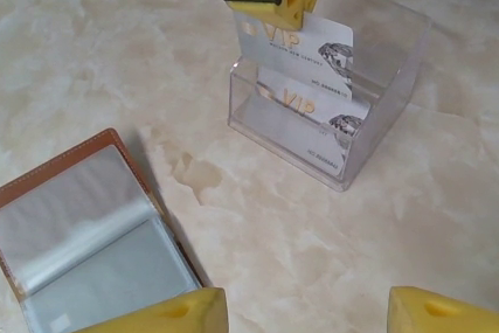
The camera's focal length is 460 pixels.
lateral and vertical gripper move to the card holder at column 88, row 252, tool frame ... 141 mm to the left / 126 mm down.
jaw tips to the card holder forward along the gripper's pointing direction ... 167 mm.
